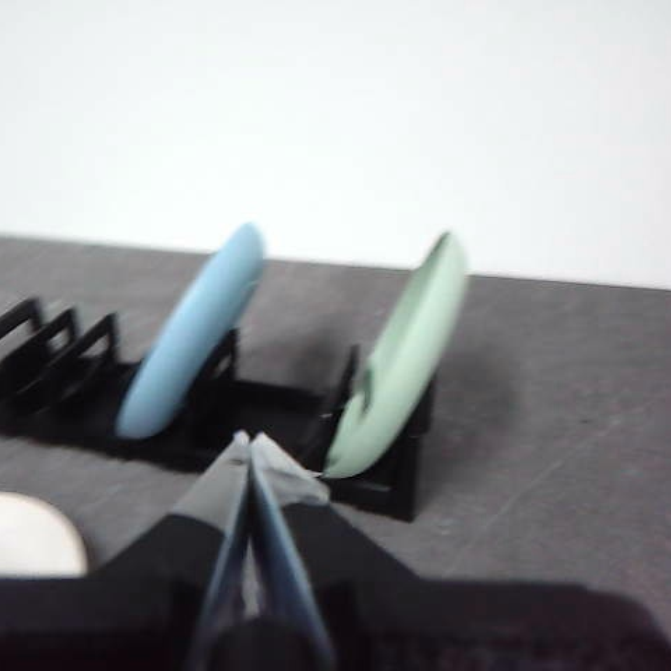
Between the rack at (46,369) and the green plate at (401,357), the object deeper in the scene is the rack.
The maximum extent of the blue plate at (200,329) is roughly 18.5 cm.
